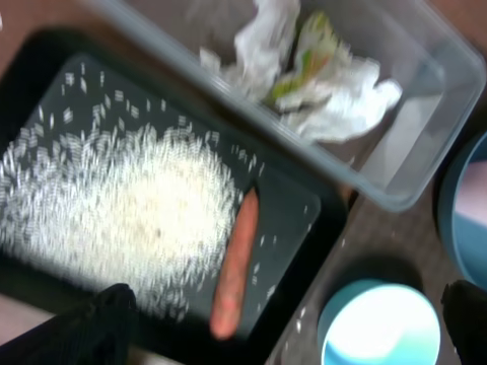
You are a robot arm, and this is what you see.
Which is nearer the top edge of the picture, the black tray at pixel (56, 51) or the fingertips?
The black tray at pixel (56, 51).
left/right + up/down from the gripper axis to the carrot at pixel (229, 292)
4.8 centimeters left, 13.5 centimeters down.
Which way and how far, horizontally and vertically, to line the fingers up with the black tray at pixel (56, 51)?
17.1 centimeters left, 5.4 centimeters up.
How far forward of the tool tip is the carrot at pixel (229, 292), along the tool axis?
~14.0 centimeters.
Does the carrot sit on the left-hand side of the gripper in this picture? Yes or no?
Yes.
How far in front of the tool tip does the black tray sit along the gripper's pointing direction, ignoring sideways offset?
~18.9 centimeters.
